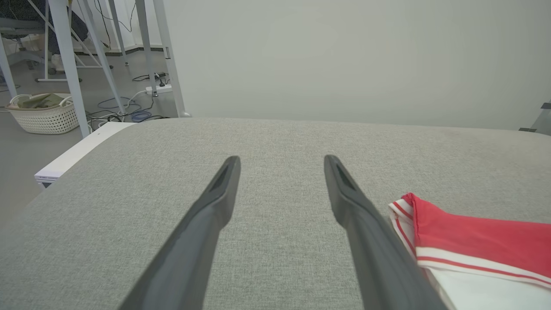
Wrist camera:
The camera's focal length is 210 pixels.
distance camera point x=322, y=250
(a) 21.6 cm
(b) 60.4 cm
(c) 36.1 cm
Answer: (a)
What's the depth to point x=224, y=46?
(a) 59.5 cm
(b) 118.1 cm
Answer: (a)
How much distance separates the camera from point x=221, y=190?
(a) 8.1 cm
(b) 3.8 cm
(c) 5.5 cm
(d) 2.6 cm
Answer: (a)
